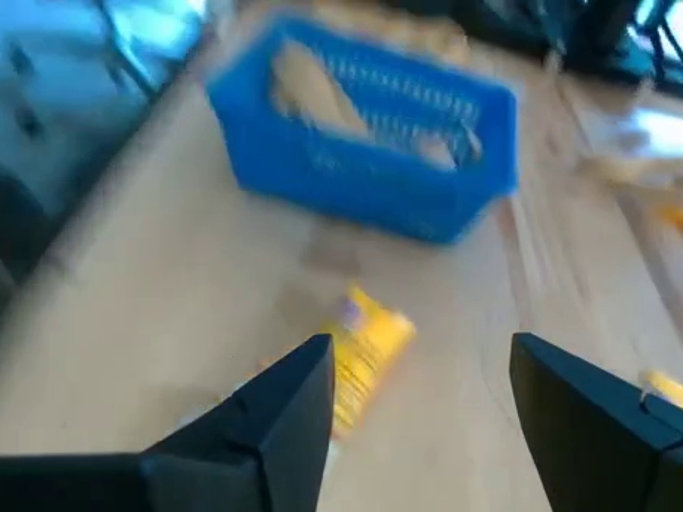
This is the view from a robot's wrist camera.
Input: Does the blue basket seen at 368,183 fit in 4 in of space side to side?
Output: Nope
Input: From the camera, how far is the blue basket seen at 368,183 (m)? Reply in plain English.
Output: The depth of the blue basket seen at 368,183 is 0.240 m.
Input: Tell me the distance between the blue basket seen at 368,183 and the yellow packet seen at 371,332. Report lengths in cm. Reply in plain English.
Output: The estimated distance from the yellow packet seen at 371,332 to the blue basket seen at 368,183 is 8.2 cm.
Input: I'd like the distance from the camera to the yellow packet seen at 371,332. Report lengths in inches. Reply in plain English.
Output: In camera coordinates, the yellow packet seen at 371,332 has a depth of 7.6 in.
